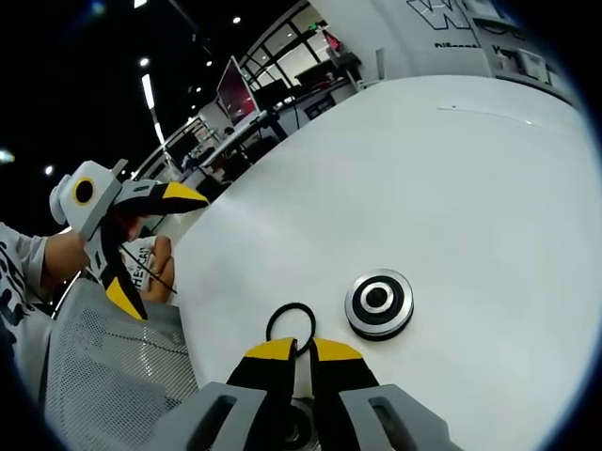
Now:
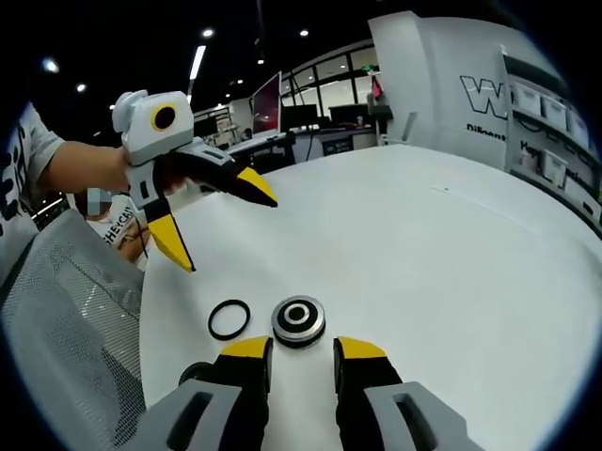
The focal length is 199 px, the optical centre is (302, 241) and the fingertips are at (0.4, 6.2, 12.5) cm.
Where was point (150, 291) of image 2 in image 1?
[191, 323]
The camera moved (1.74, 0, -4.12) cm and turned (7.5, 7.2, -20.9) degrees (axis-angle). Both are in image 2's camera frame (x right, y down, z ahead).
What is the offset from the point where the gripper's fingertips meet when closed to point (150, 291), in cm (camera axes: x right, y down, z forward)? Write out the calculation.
Same point in image 1: (191, 323)
Lens distortion: too large to triangulate
Estimated depth ≈ 21.5 cm
Right of the camera ≈ -21.6 cm
Down from the camera ≈ 7.2 cm
From the fingertips = (right, down, depth) - fingertips = (-21.6, 7.2, 21.5) - (0.4, 6.2, 12.5) = (-22.0, 1.0, 9.0) cm
Between the fingers? no
